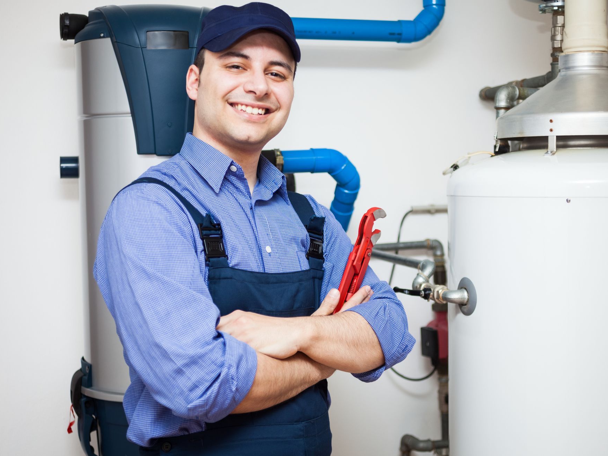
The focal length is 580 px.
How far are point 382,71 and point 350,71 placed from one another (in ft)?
0.37

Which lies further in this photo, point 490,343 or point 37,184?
point 37,184

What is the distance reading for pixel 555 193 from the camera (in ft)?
3.39

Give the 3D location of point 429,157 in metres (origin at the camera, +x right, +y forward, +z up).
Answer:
(0.44, 2.03, 0.25)

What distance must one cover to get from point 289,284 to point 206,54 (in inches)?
18.8

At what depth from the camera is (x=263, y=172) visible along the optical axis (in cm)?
120

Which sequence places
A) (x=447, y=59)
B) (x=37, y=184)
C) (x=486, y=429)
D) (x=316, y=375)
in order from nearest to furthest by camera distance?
(x=316, y=375) < (x=486, y=429) < (x=37, y=184) < (x=447, y=59)

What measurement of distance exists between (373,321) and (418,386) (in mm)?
1128

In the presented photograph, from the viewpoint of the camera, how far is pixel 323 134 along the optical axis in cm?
191

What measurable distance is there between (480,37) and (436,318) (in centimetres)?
100

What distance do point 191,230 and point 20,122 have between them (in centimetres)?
100

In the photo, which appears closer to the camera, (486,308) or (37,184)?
(486,308)

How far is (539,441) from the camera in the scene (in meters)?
1.10

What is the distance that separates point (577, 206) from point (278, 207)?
555 millimetres

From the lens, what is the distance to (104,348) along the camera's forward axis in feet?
4.30

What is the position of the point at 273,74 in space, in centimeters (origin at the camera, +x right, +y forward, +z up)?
(-6, 116, 31)

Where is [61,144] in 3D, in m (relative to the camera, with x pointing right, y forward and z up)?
(-0.71, 1.69, 0.24)

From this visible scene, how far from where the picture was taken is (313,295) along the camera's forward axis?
1.09 meters

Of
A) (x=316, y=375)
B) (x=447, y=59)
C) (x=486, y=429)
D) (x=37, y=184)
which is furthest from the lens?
(x=447, y=59)

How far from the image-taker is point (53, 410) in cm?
173

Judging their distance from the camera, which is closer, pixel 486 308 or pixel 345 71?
pixel 486 308

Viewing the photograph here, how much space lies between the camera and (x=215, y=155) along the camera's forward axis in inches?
42.8

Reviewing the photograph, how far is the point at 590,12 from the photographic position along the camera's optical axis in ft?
3.99
